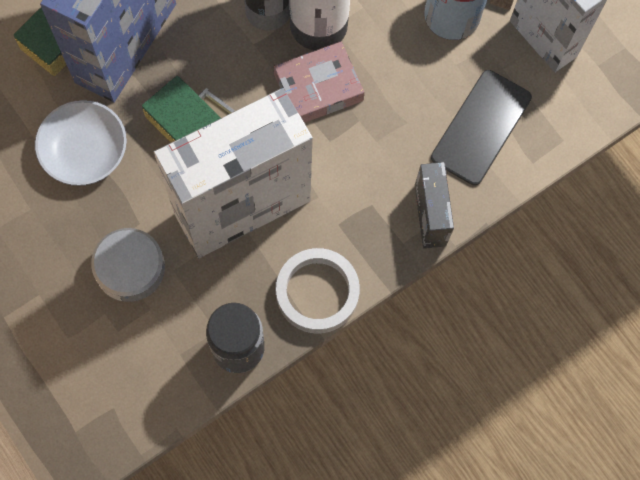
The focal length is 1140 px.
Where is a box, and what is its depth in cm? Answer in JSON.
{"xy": [238, 172], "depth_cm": 120.9}
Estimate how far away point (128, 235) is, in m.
1.37
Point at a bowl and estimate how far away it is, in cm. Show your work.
Pixel: (80, 142)
Edges: (49, 174), (112, 111)
Size in the image = sqrt((112 - 49)^2 + (174 - 111)^2) = 89 px
Physical size ≈ 11.1 cm
Distance from the camera = focal length * physical size / size in the image = 1140 * 11.1 / 89 = 142.2 cm
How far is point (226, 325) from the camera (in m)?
1.26
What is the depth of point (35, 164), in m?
1.43
